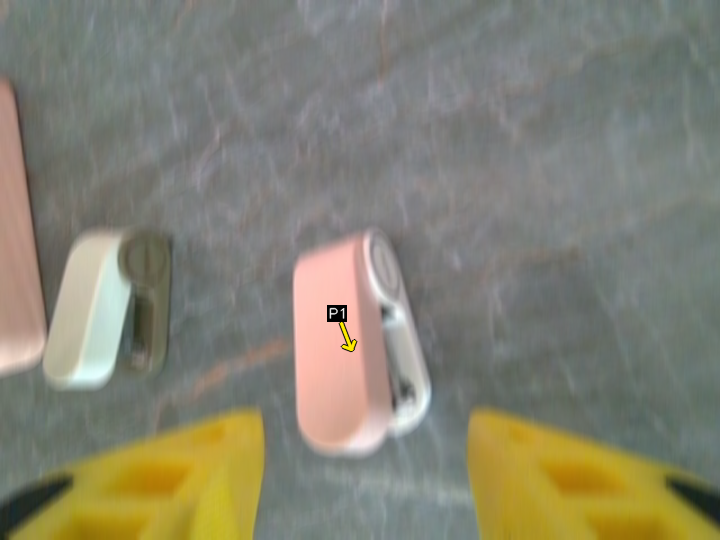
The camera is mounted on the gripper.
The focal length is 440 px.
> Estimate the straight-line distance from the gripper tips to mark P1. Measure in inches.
1.1
